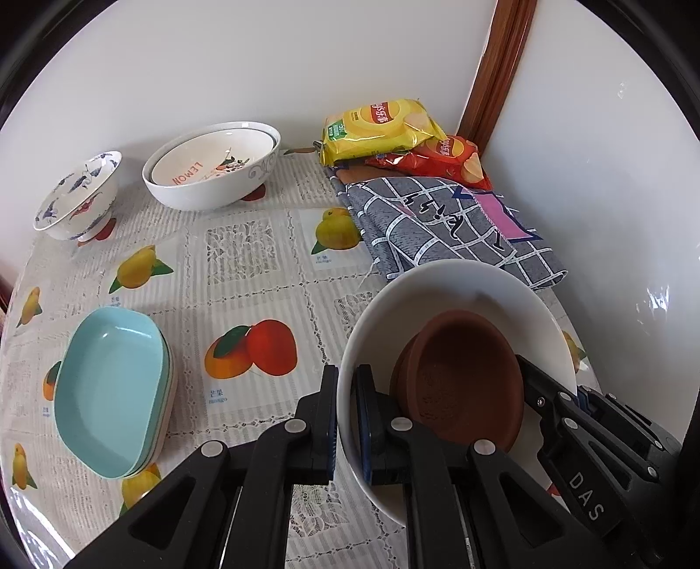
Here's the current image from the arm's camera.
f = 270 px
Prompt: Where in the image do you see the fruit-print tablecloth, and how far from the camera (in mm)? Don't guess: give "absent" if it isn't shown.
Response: [245, 272], 264 millimeters

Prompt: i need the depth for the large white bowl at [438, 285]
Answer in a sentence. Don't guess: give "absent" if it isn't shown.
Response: Looking through the camera, the large white bowl at [438, 285] is about 122 millimeters away.

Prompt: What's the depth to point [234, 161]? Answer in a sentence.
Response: Point [234, 161] lies at roughly 351 millimeters from the camera.

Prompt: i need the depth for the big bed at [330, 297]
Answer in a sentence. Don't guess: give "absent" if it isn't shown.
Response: absent

